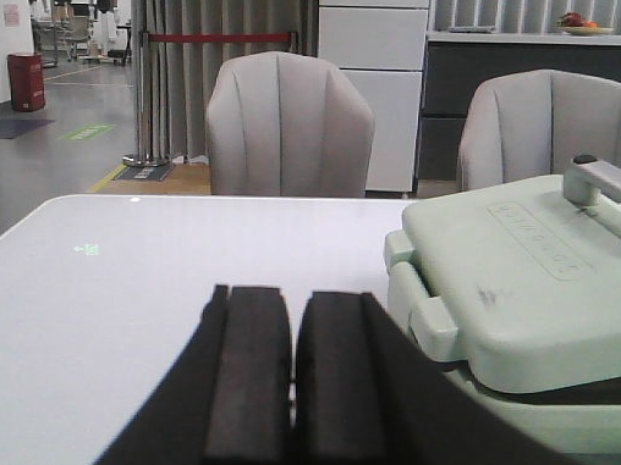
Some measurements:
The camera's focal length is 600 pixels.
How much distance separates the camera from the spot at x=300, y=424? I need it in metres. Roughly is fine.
0.09m
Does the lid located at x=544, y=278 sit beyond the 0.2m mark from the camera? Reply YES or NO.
YES
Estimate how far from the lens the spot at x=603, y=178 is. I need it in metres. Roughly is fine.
0.44m
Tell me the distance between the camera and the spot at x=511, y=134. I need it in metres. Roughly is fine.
1.36m
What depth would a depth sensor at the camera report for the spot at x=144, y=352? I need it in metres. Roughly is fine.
0.50m
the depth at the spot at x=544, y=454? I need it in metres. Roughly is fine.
0.07m
